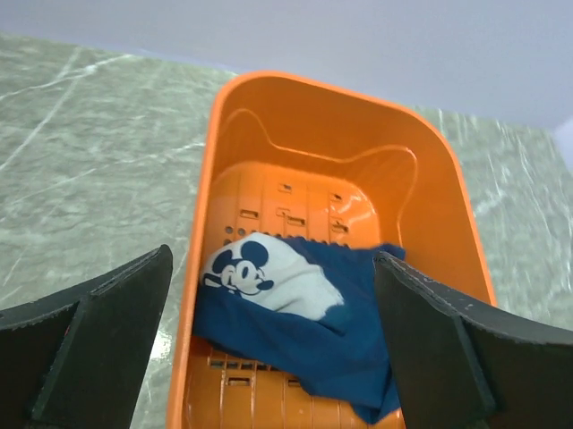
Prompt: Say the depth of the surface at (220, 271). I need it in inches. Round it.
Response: Roughly 13 inches.

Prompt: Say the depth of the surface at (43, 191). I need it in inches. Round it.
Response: Roughly 16 inches.

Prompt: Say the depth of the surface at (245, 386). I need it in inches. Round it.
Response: Roughly 14 inches.

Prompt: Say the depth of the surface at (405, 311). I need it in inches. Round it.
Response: Roughly 4 inches.

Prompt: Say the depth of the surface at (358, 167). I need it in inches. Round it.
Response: Roughly 19 inches.

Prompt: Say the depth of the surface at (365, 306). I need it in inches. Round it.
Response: Roughly 14 inches.

